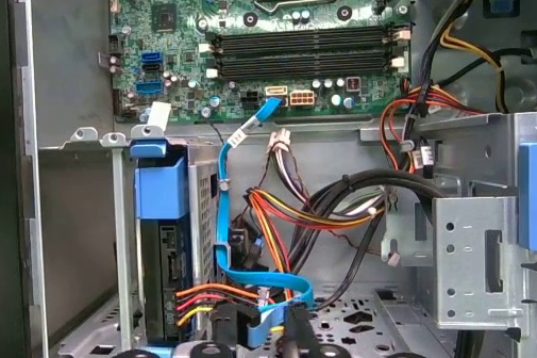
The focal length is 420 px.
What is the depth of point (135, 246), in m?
0.230
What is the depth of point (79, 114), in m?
0.313
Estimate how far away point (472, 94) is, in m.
0.333
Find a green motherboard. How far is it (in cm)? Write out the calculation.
Location: (245, 2)
Edge pixels: (110, 11), (408, 11)
Size in the image = 408 - 110 = 298 px
Physical size ≈ 24.5 cm
Depth = focal length × physical size / size in the image = 420 × 24.5 / 298 = 34.5 cm
